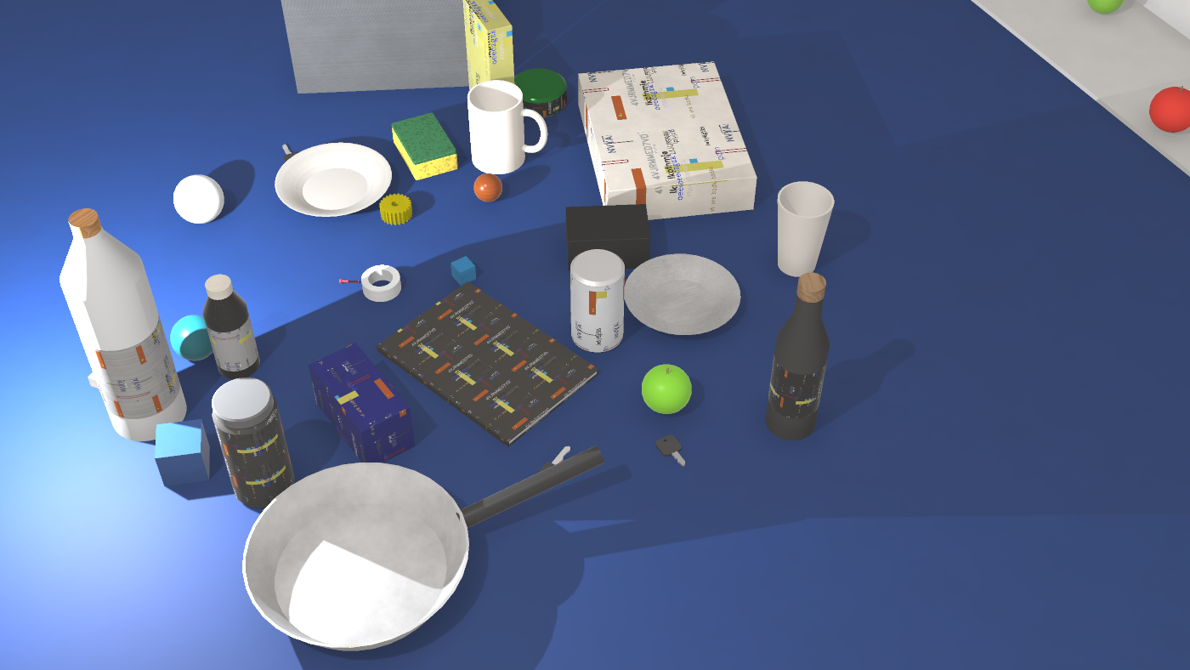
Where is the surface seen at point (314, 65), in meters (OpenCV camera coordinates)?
(-0.421, -0.404, 2.111)

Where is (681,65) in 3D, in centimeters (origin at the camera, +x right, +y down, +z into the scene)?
(12.8, -40.1, 209.8)

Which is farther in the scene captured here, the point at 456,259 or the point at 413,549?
the point at 456,259

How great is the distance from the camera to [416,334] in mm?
1777

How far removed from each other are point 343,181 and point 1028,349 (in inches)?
37.68

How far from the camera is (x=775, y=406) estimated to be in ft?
5.39

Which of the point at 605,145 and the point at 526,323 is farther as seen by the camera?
the point at 605,145

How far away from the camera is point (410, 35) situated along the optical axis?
2087 millimetres

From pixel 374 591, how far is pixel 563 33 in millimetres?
1080

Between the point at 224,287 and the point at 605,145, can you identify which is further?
the point at 605,145

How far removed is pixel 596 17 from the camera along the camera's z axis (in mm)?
2293

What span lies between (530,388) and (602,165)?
0.38m

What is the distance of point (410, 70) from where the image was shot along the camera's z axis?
213.2 cm

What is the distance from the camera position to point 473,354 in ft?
5.75

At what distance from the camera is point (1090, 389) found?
1.73 meters

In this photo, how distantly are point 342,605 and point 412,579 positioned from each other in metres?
0.08

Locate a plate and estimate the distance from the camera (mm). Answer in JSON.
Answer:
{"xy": [333, 179], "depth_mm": 1997}

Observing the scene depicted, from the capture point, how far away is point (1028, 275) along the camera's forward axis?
1.87 m
